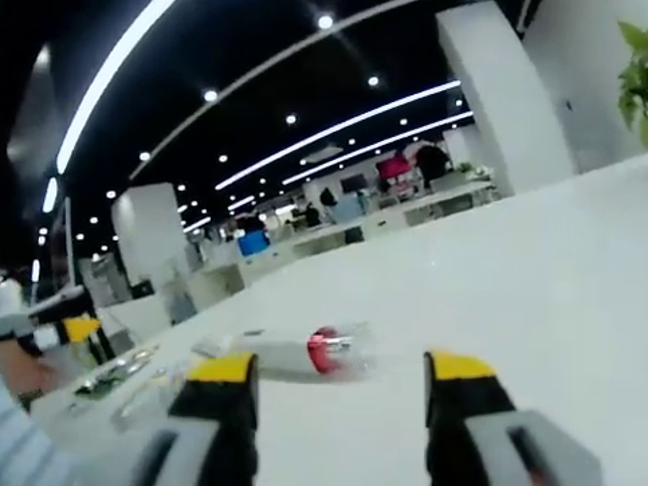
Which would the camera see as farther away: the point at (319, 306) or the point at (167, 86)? That would be the point at (167, 86).
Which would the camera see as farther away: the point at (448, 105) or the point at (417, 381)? That would be the point at (448, 105).
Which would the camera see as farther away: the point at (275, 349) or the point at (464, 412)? That would be the point at (275, 349).
